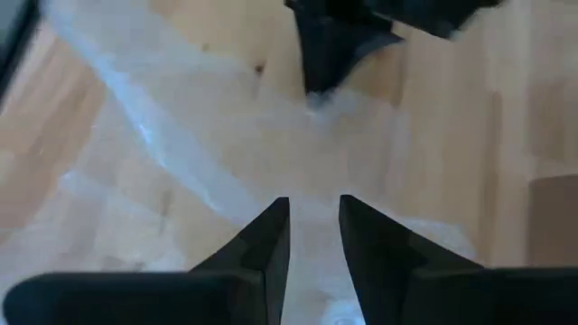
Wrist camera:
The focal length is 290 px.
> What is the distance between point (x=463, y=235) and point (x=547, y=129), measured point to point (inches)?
6 in
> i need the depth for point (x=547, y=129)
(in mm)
290 mm
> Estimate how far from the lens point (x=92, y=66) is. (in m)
0.24 m
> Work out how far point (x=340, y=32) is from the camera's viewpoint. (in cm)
19 cm
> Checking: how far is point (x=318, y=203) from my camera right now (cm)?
24 cm
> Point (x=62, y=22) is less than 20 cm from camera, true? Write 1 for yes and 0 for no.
0
